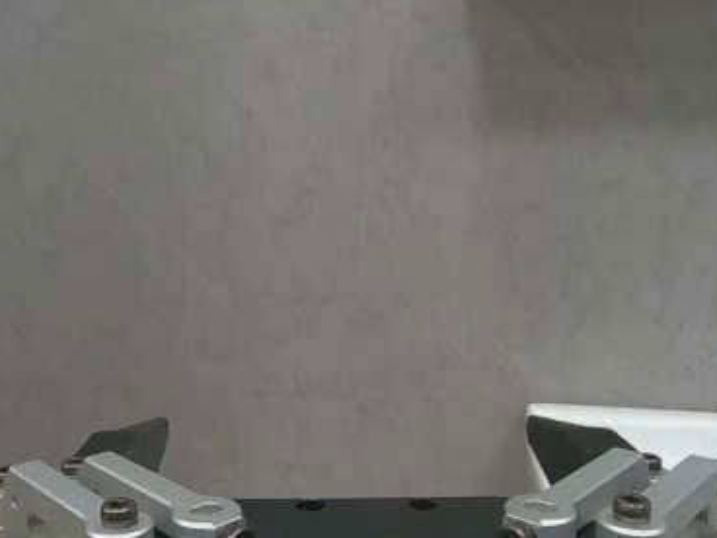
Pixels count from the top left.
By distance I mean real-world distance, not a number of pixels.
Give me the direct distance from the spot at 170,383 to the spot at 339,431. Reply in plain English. 6.4 in or so.
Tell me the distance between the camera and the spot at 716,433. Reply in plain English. Roughly 25.7 in from the viewpoint.
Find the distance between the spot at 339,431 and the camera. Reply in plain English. Approximately 27.8 in.
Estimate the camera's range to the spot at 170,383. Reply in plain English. About 27.7 in.
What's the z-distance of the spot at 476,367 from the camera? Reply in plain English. The depth is 26.9 in.
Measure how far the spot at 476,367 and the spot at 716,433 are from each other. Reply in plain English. Somewhere around 7.9 in.
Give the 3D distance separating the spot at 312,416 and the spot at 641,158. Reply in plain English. About 14.1 in, straight-line.
